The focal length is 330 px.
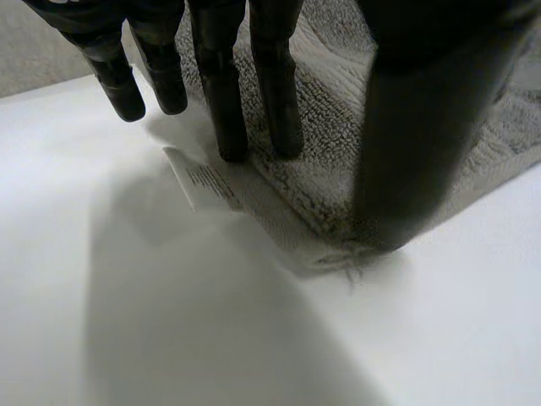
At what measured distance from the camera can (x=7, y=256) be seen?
139 mm

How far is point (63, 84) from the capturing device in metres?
0.51

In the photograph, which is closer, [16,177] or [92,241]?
[92,241]

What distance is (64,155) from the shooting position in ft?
0.72

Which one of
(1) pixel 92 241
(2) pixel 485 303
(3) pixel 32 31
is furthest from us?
(3) pixel 32 31

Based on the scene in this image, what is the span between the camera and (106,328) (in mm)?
105

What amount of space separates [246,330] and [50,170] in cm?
17.5

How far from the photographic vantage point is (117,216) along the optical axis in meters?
0.15

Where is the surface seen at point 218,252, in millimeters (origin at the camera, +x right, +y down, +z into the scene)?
(-20, 18, 127)

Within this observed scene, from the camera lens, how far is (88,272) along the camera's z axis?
0.411 feet

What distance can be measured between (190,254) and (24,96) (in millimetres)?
516

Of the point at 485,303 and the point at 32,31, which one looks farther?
the point at 32,31

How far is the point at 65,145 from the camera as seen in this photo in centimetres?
23.3

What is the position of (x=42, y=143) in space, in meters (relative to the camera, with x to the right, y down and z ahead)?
(-0.170, -0.047, 0.245)

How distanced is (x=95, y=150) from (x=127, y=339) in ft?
0.52

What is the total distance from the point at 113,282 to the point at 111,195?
2.46 inches

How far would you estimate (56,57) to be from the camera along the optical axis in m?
0.52
